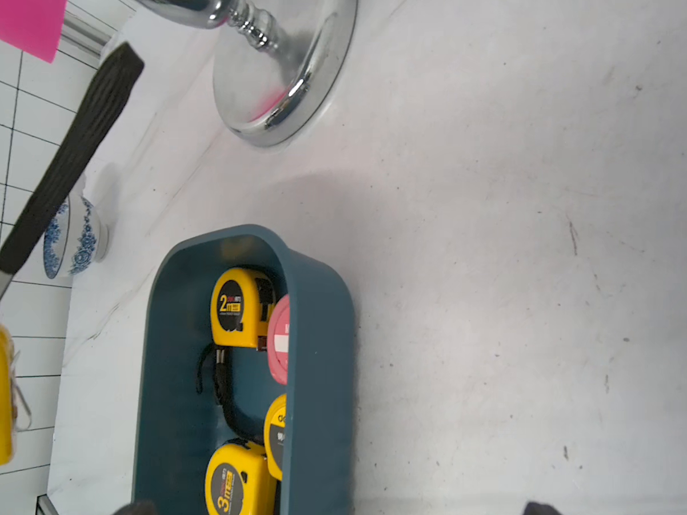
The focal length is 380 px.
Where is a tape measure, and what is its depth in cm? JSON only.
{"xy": [243, 297], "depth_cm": 27.4}
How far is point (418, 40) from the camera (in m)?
0.23
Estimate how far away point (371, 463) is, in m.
0.22
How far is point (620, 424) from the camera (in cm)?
15.1
